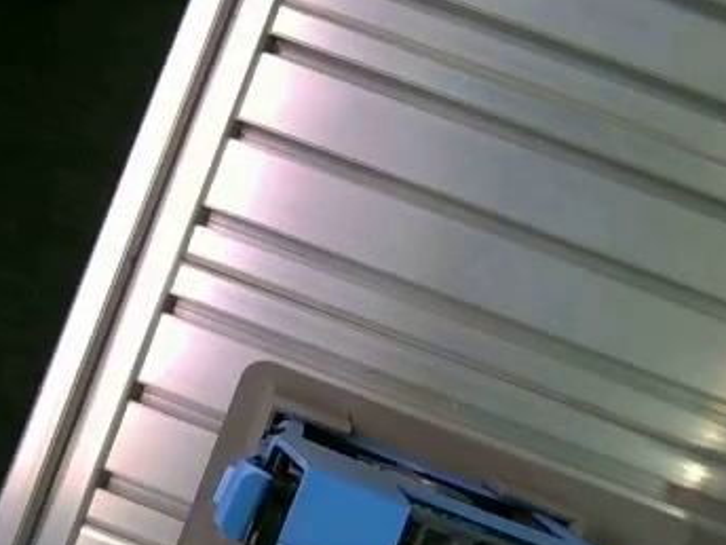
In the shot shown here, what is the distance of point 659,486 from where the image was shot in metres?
0.355

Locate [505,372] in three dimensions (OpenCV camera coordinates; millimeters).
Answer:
(59, 42, 355)

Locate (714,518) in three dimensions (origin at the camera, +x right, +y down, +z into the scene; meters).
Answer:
(0.146, 0.103, 0.355)

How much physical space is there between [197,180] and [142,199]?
2.5cm

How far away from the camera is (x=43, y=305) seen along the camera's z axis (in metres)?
1.135

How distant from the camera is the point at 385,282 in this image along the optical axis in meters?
0.356

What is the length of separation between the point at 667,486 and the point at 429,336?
0.386 feet

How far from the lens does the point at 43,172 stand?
1.153 m

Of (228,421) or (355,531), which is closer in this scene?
(355,531)

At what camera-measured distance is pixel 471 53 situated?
0.365 metres

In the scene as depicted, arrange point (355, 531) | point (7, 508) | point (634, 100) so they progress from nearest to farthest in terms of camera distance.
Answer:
point (355, 531)
point (7, 508)
point (634, 100)

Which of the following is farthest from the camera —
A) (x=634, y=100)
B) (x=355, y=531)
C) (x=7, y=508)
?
(x=634, y=100)

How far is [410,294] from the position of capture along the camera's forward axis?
0.356m

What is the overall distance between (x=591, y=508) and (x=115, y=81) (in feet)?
3.302

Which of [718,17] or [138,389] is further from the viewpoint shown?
[718,17]

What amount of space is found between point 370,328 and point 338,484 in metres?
0.164

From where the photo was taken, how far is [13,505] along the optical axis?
13.26 inches

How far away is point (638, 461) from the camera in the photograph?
1.165 feet

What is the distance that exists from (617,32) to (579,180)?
66 mm

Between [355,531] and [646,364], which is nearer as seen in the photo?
[355,531]

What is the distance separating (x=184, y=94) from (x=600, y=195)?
18.2 centimetres

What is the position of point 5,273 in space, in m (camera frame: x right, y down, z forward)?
(-0.503, 0.001, 1.137)

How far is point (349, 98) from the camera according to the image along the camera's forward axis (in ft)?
1.184
